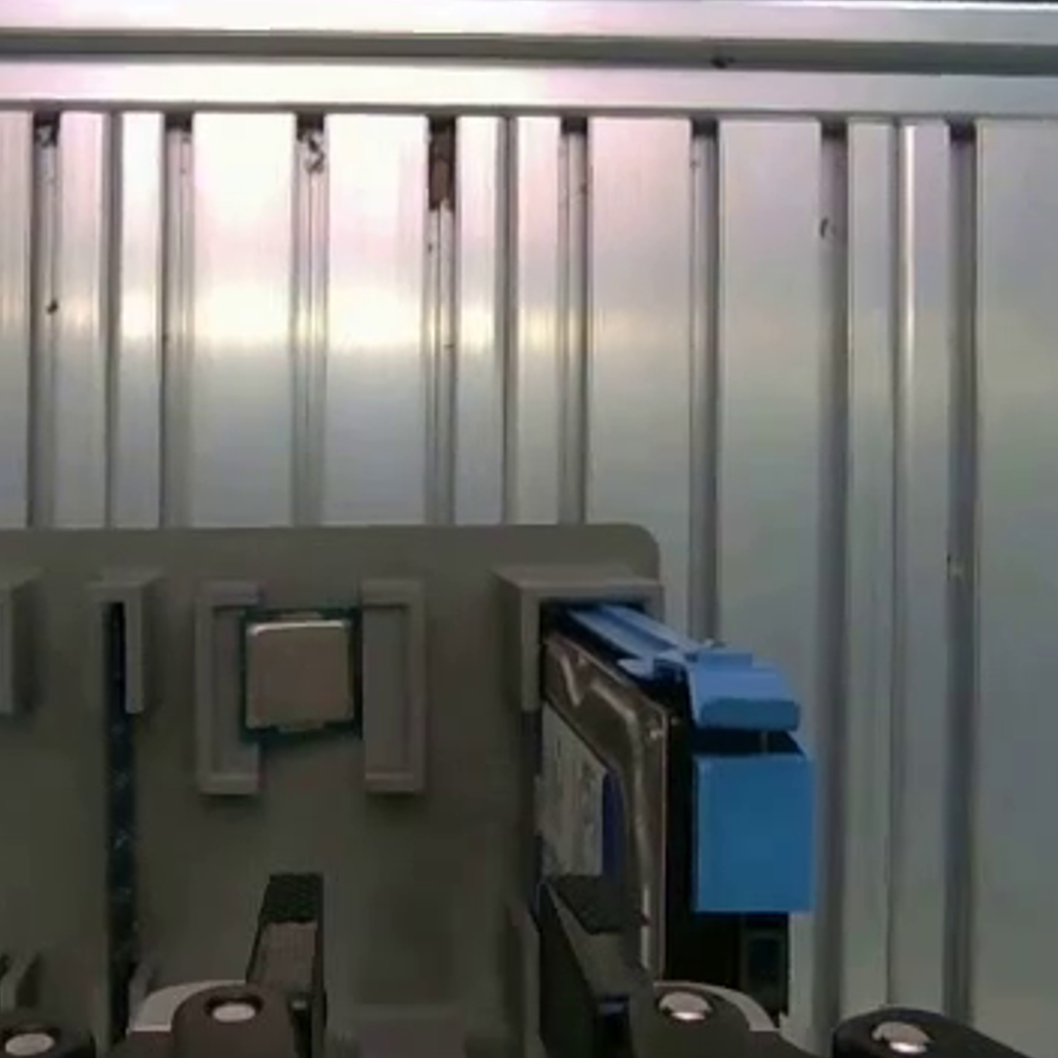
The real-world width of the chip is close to 3.1 cm.
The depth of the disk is 24.1 cm.
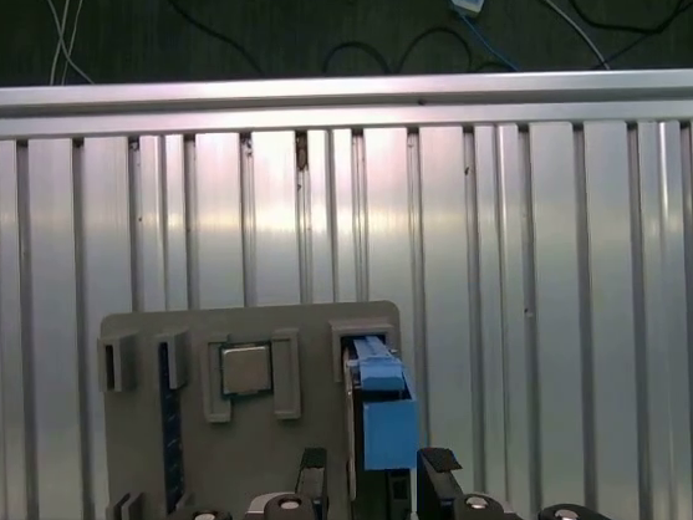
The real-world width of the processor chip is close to 3.2 cm.
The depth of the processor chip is 33.1 cm.
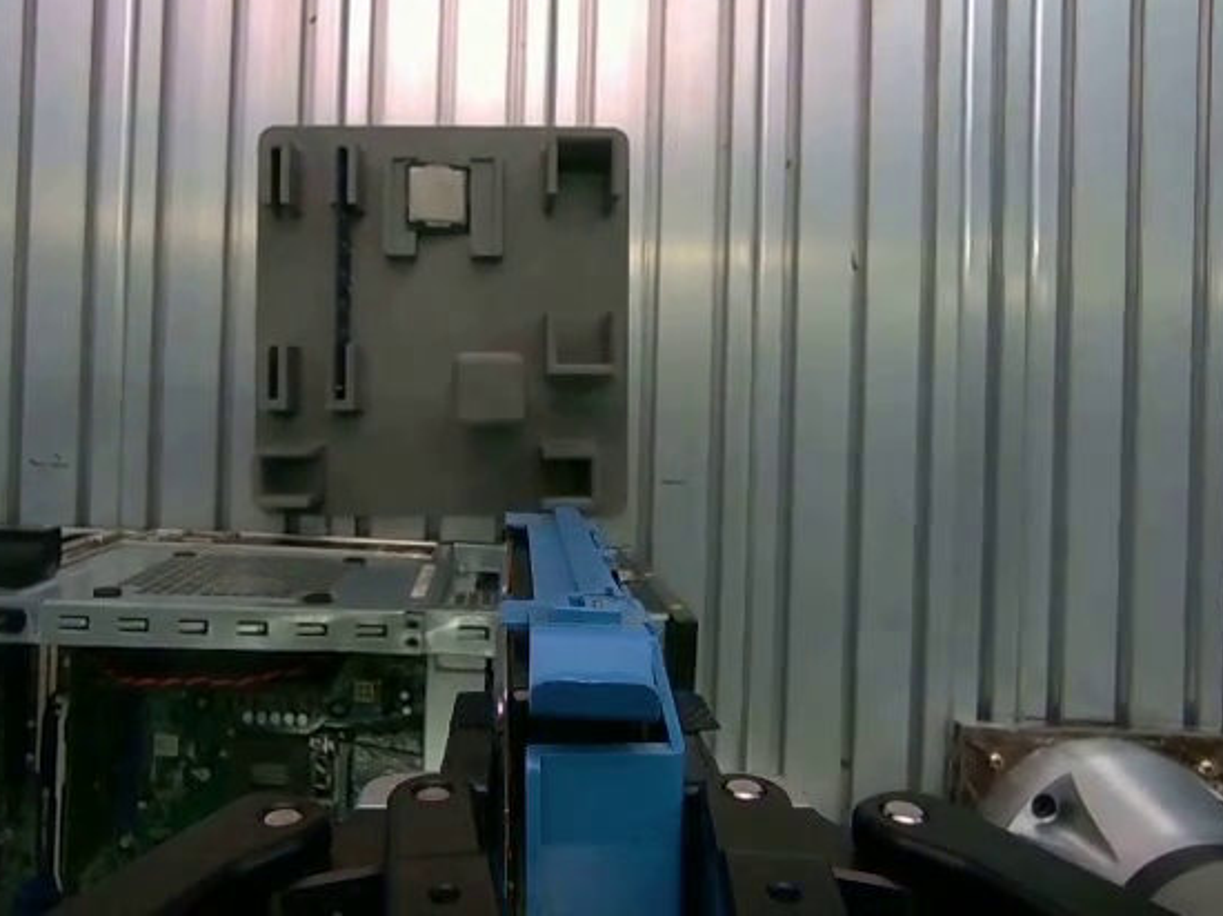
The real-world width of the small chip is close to 3.3 cm.
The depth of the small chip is 48.3 cm.
